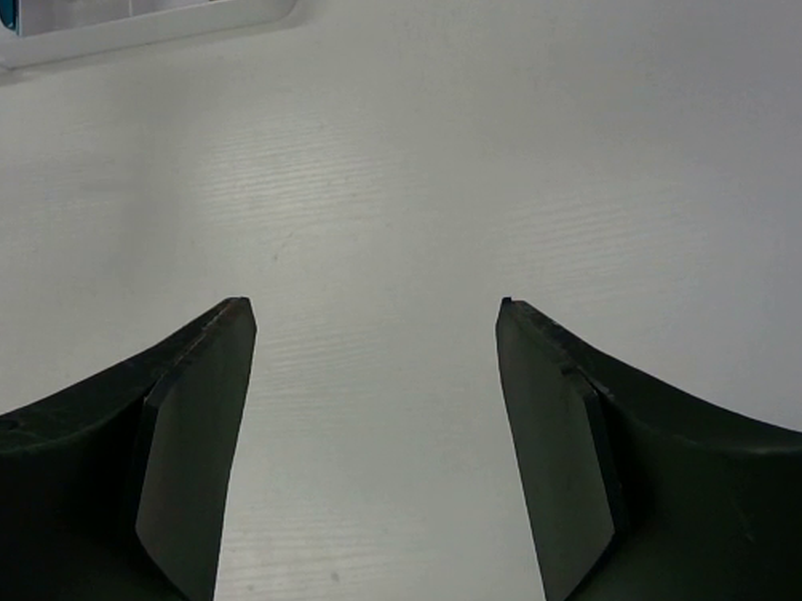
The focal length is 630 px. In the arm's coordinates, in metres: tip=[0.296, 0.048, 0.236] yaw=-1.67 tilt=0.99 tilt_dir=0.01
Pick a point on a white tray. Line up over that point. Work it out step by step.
White tray: at (133, 3)
Where the gripper would land: (441, 307)
Offset right in the picture ≈ -0.199 m
Offset up in the picture ≈ 0.199 m
Picture right, in the arm's axes = (cos(yaw), sin(yaw)) = (cos(-1.67), sin(-1.67)) = (-0.099, -0.995)
Picture up, in the arm's axes = (-sin(yaw), cos(yaw)) = (0.995, -0.099)
Move = offset right × picture right + offset up × picture up = -0.199 × (-0.099, -0.995) + 0.199 × (0.995, -0.099) = (0.218, 0.178) m
Goal = tip + move = (0.296, 0.048) + (0.218, 0.178) = (0.514, 0.226) m
Distance to move = √(0.218² + 0.178²) = 0.281 m
Lined up to begin with (within 0.02 m)? 0.281 ≥ 0.02, so no
